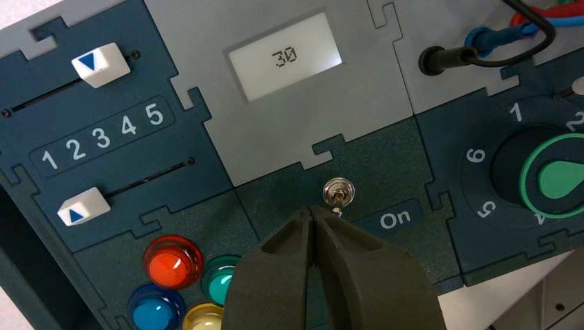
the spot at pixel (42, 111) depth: 5.6 in
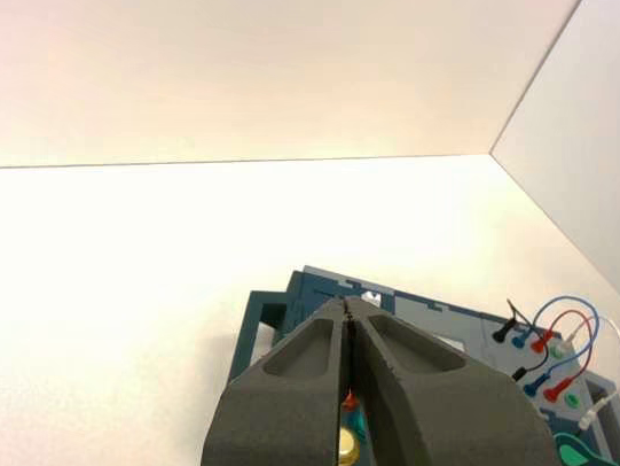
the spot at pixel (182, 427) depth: 17.7 in
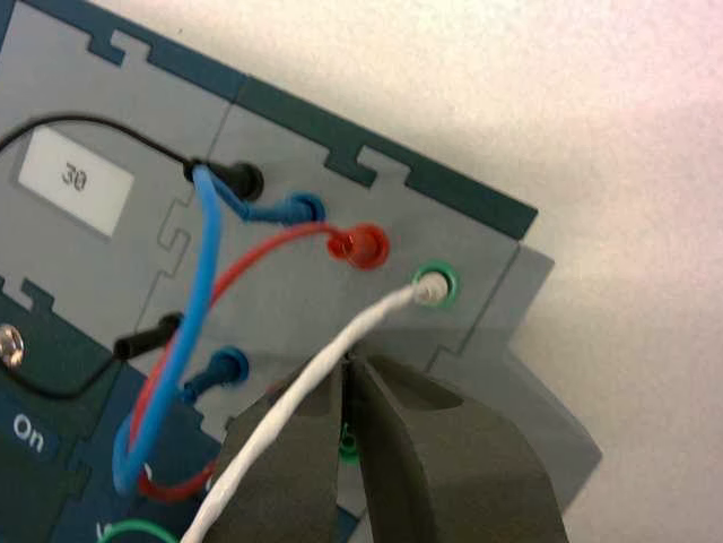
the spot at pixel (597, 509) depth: 6.0 in
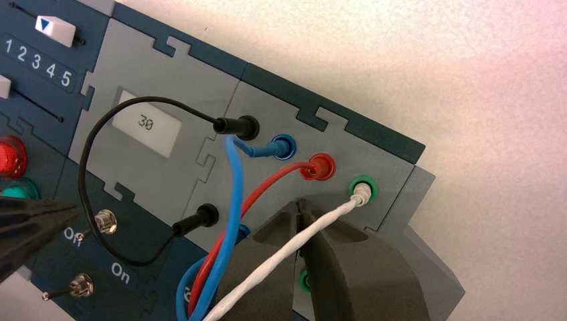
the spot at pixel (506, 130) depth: 5.2 in
